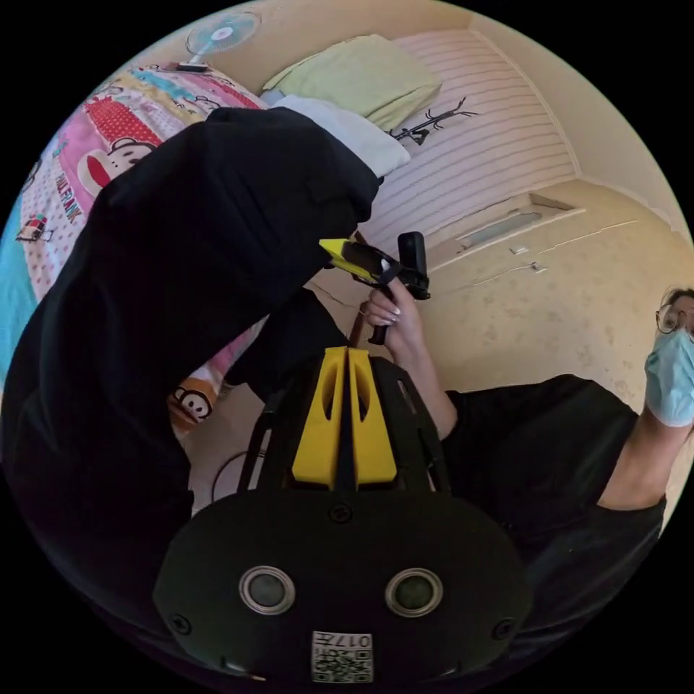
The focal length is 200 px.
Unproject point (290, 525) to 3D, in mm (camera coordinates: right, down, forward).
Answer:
(-16, 46, 42)

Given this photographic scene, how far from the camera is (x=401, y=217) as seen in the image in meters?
2.375

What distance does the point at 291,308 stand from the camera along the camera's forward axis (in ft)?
1.257

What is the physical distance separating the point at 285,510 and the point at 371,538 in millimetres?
25

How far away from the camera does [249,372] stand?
13.88 inches

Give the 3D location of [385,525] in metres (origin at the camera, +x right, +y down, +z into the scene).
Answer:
(0.009, 0.046, 0.043)

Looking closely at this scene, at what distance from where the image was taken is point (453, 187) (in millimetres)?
1866

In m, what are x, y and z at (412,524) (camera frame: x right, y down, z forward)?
(0.017, 0.046, 0.043)

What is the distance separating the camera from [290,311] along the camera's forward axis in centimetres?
38.0

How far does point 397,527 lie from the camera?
0.042m

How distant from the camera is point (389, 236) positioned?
2641mm

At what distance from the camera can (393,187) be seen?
2.067 m

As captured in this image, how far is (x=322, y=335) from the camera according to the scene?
15.65 inches
